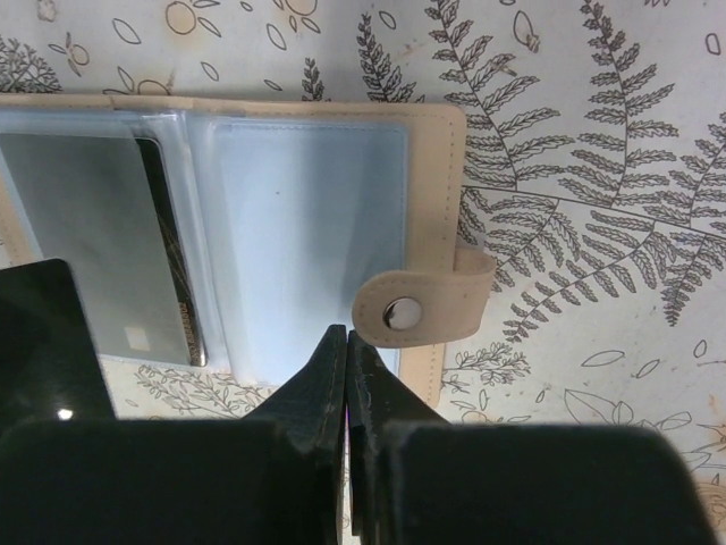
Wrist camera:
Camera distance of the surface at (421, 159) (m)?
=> 0.130 m
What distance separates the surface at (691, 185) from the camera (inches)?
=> 4.8 in
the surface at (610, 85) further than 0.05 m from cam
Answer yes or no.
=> Yes
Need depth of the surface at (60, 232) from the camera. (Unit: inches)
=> 6.3 in
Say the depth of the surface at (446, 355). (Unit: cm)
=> 16.6 cm
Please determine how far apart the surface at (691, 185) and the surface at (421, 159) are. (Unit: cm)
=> 6.7 cm
